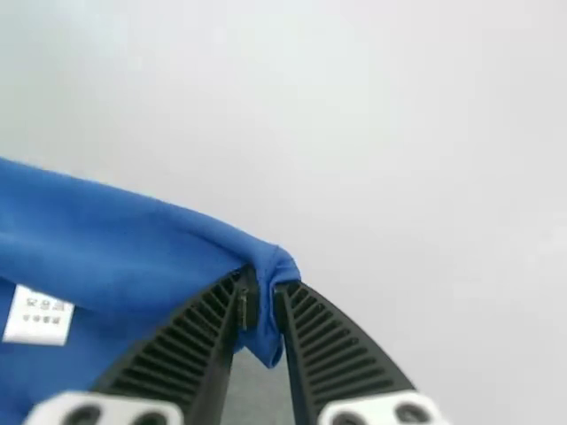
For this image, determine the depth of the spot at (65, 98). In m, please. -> Around 0.351m.
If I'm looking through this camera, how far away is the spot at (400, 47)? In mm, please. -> About 371mm from the camera.
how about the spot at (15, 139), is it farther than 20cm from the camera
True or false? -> True
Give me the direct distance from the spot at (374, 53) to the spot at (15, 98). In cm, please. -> Estimated: 31.8cm.
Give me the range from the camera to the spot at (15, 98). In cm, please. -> About 34.4cm.
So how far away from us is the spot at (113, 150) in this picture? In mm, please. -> The camera is 366mm from the spot at (113, 150).
